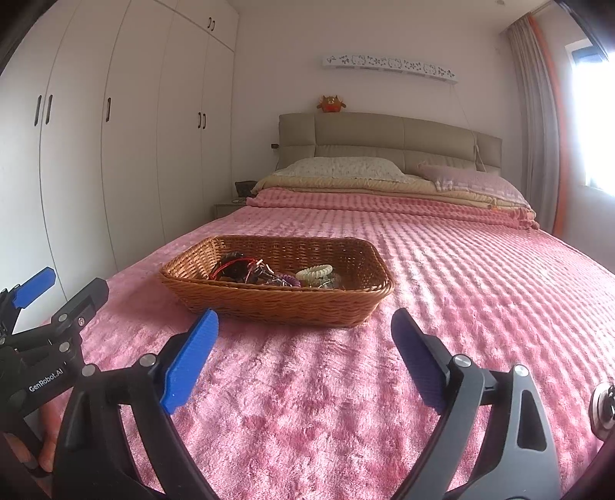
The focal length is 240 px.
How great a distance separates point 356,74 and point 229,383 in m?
2.142

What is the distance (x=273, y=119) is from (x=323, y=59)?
2.312ft

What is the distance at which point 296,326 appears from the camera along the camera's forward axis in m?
0.274

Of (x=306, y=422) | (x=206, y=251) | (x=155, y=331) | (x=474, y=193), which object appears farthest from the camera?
(x=474, y=193)

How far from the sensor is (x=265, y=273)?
312 mm

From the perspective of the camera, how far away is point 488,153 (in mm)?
1405

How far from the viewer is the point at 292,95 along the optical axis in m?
1.709

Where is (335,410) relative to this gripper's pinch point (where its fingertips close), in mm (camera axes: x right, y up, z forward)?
(23, -98, 35)

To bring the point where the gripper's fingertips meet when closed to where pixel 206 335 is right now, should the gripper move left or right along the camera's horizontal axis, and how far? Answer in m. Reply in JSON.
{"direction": "left", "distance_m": 0.047}

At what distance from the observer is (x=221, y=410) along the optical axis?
157 millimetres

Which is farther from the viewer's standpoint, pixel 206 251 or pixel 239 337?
pixel 206 251

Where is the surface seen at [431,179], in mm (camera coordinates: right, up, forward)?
(694, 394, 1148)

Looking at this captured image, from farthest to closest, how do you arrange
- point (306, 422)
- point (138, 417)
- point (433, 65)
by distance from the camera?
point (433, 65)
point (306, 422)
point (138, 417)

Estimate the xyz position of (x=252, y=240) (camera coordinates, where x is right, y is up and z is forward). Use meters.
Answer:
(-0.097, 0.016, 0.412)

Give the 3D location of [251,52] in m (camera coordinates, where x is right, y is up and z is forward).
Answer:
(-0.524, 1.849, 1.606)

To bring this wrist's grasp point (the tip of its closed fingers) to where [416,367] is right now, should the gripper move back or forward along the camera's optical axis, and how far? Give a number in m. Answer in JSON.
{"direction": "back", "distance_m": 0.047}

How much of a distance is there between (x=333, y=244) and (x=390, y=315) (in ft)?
0.520

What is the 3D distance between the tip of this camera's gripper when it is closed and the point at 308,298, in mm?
107

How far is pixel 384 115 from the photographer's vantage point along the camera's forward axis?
61.27 inches

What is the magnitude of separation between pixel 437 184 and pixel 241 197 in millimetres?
1599

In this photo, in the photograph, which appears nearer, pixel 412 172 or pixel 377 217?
pixel 377 217

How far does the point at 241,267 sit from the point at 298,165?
1090mm

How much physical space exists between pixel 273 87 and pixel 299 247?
1944 millimetres

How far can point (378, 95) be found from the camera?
158.1 centimetres

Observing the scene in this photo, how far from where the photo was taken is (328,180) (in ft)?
3.897

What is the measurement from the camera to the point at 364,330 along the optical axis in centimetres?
26.3

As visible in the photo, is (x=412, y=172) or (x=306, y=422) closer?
(x=306, y=422)
